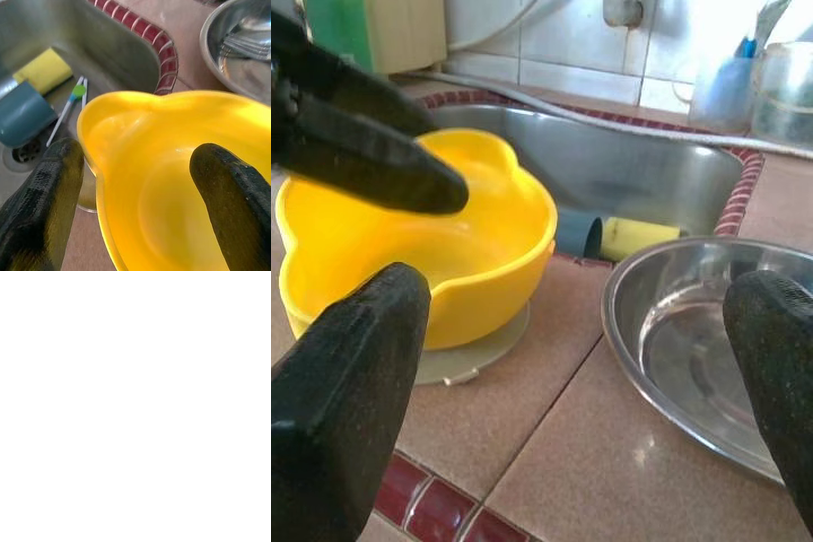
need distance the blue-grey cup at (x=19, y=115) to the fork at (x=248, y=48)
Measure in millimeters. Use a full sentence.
The real-world distance between the blue-grey cup at (x=19, y=115) and the fork at (x=248, y=48) is approximately 301 millimetres.
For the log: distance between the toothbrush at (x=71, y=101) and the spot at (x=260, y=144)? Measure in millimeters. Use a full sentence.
In the real scene, the toothbrush at (x=71, y=101) and the spot at (x=260, y=144) are separated by 335 millimetres, point to point.
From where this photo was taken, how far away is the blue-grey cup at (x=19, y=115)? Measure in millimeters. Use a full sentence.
Judging by eye, the blue-grey cup at (x=19, y=115) is 325 millimetres from the camera.
